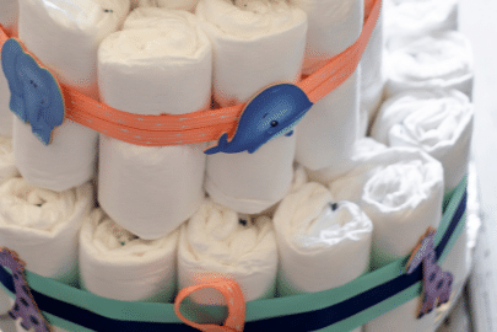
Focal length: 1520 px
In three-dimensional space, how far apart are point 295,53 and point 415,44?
28.0 centimeters
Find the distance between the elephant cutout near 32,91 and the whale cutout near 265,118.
15.8 centimeters
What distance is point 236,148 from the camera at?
101.2 centimeters
